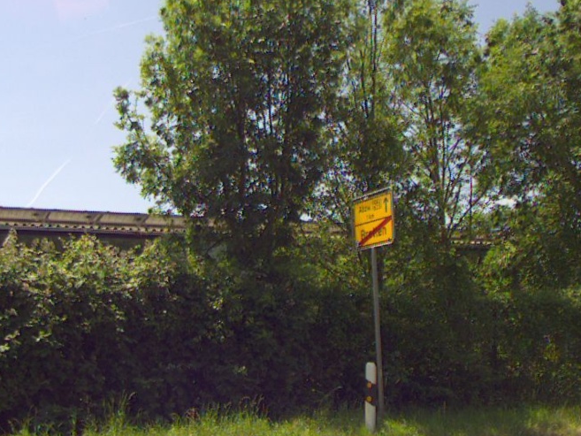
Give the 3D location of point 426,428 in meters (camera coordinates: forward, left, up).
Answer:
(10.56, -1.62, -2.44)

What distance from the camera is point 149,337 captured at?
12052 mm

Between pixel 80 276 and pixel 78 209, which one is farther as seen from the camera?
pixel 78 209

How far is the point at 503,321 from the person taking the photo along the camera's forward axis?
16.4 meters

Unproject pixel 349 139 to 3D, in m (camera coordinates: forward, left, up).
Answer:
(15.32, -0.96, 1.26)

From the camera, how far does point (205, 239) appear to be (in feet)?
46.7

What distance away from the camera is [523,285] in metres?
20.1

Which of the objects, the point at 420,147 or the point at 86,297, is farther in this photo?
the point at 420,147

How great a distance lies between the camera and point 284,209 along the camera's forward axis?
1387 cm

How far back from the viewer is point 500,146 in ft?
65.0

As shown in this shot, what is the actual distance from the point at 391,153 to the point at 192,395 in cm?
546

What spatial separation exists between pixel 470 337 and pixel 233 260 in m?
4.45

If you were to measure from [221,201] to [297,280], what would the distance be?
1.65 metres

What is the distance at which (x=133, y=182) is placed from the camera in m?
13.9

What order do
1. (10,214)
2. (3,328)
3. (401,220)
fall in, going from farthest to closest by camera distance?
(10,214)
(401,220)
(3,328)

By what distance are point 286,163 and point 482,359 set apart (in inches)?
213

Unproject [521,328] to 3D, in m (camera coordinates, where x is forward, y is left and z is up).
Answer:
(16.95, -4.28, -2.02)

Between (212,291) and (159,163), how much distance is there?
3.89 meters

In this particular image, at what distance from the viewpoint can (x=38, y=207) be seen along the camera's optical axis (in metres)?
25.4

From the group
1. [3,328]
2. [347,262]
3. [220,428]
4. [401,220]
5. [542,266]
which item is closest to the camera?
[220,428]

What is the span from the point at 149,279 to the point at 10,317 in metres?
2.02

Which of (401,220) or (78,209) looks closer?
(401,220)

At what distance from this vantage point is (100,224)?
2599cm
